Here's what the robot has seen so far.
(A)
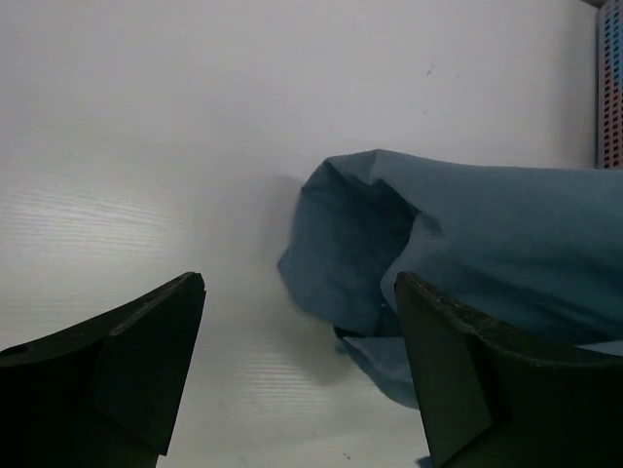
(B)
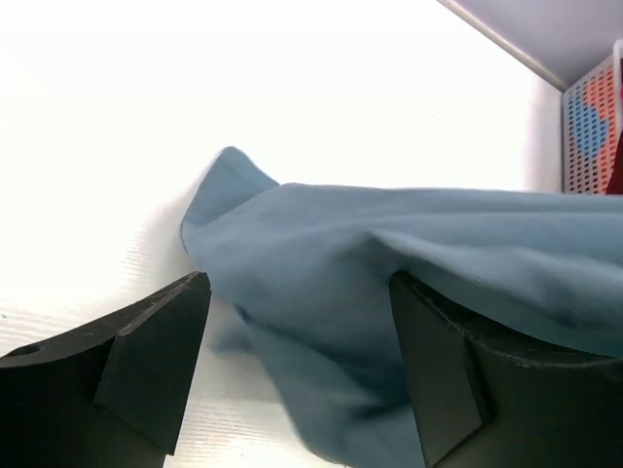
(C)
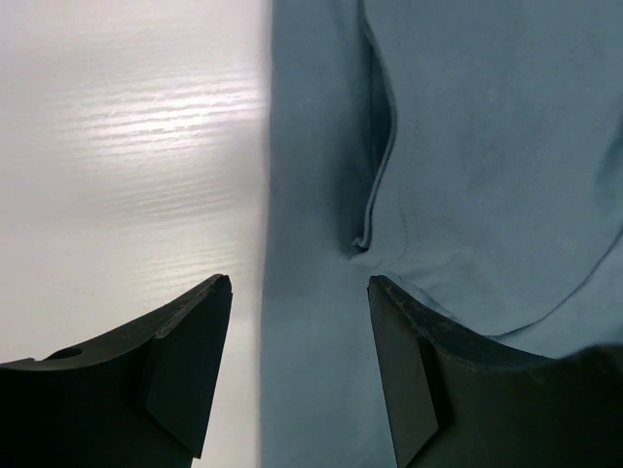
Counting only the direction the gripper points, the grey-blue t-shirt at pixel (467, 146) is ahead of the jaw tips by 7.6 centimeters.
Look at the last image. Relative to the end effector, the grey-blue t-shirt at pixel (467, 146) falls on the right.
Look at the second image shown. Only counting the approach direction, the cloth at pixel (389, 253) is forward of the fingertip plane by 1.0 centimeters.
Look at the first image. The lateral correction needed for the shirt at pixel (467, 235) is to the right.
